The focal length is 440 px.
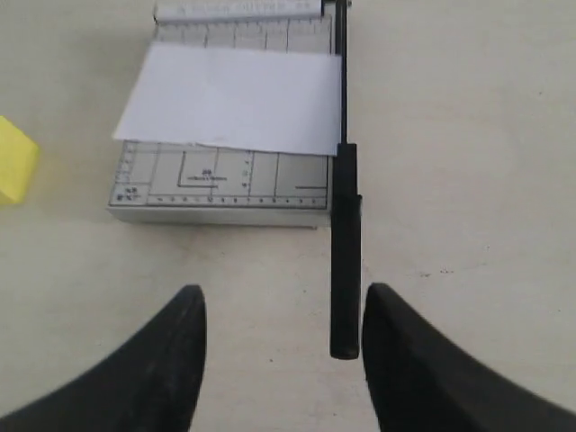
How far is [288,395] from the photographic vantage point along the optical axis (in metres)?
0.313

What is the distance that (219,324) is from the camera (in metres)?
0.339

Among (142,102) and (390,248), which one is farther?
(142,102)

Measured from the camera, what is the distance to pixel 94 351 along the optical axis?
13.40 inches

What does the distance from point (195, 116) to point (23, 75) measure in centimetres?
23.3

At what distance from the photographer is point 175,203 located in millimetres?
345

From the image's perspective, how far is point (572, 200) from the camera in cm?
35.2

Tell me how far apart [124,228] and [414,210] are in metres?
0.245

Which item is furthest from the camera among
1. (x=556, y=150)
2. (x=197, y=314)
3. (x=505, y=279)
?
(x=556, y=150)

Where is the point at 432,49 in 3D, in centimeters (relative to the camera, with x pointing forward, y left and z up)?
(43.5, -14.2, 14.5)

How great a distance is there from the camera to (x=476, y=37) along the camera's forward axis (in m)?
0.436

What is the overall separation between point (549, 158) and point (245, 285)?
10.64 inches

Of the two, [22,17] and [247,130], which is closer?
[247,130]

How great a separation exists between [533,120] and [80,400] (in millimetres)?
415

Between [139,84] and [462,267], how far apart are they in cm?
31.5

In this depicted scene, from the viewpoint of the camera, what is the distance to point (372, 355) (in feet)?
0.367

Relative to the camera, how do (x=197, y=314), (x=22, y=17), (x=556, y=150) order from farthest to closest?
(x=22, y=17), (x=556, y=150), (x=197, y=314)

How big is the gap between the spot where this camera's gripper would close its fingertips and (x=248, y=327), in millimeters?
228

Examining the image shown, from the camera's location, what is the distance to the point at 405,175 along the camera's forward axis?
0.378 m

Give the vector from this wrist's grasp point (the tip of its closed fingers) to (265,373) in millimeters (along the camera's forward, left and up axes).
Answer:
(201, 15, -95)

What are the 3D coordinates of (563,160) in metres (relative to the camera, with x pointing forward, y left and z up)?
(0.367, -0.228, 0.030)

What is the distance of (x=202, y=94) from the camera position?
0.391 m

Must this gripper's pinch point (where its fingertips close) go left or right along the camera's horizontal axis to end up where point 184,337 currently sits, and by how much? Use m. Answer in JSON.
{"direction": "left", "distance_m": 0.021}

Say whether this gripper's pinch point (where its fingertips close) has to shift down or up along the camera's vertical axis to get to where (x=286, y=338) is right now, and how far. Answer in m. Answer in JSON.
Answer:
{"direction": "down", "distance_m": 0.073}

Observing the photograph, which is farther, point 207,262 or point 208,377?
point 207,262

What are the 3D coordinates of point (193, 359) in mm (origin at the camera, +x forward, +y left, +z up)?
(103, 21, -37)

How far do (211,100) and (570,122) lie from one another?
309mm
